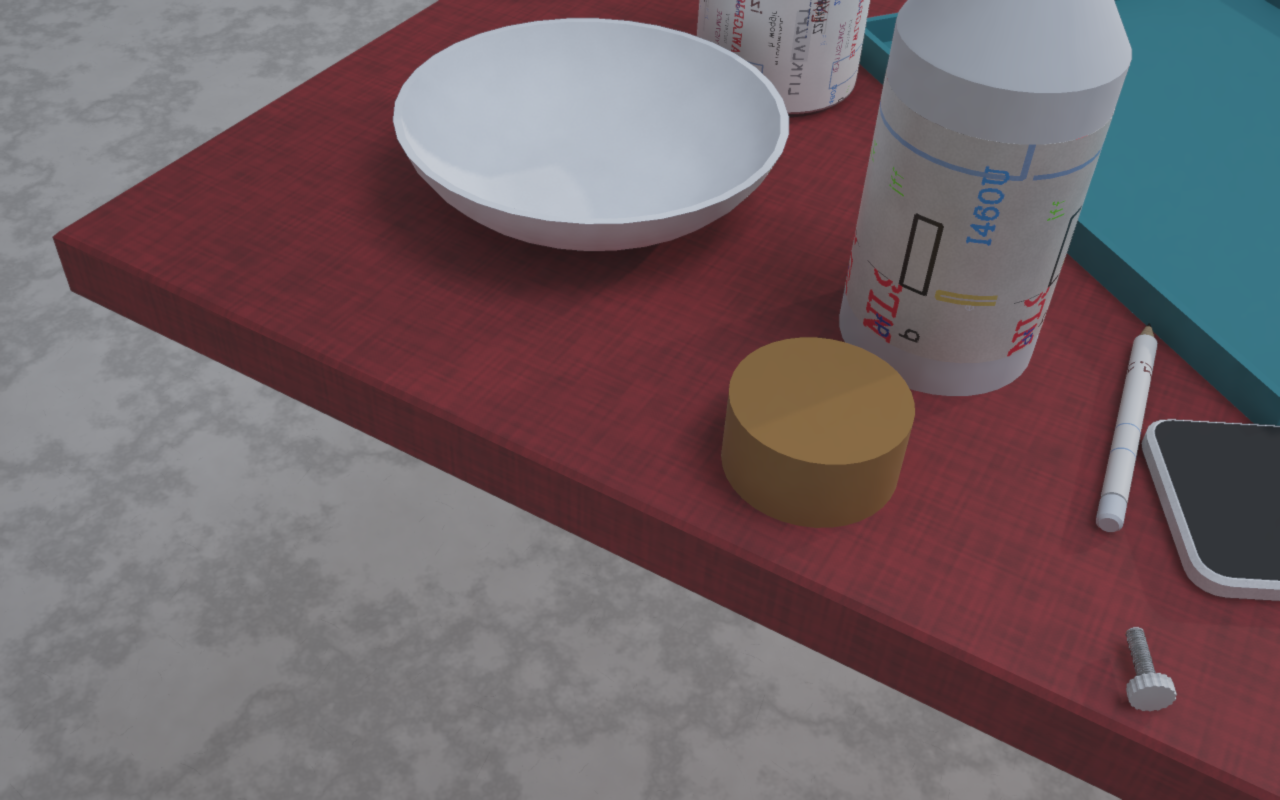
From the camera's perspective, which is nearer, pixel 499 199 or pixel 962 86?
pixel 962 86

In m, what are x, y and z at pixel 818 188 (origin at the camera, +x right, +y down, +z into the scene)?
(0.073, -0.087, 0.516)

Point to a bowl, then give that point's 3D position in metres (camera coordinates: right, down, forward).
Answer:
[591, 131], at (-0.021, -0.114, 0.533)

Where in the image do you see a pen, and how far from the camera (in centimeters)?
[1127, 433], 40.5 centimeters

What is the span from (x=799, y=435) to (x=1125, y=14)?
15.45 inches

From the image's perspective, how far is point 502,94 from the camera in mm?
528

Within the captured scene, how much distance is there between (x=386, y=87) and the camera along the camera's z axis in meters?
0.561

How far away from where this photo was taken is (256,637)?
1.103 meters

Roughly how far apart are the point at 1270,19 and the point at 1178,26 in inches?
2.07

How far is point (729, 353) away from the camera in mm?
438

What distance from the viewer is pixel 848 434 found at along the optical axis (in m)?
0.371

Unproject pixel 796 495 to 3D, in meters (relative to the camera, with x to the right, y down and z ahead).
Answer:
(0.046, 0.028, 0.373)

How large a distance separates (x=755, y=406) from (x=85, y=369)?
1.154 metres

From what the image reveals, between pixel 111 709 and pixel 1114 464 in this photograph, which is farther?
pixel 111 709

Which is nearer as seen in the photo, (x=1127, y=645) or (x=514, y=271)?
(x=1127, y=645)

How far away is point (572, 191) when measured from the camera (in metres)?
0.500

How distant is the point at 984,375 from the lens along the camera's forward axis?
16.60 inches

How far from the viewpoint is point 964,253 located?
387 millimetres

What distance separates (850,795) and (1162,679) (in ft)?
2.385
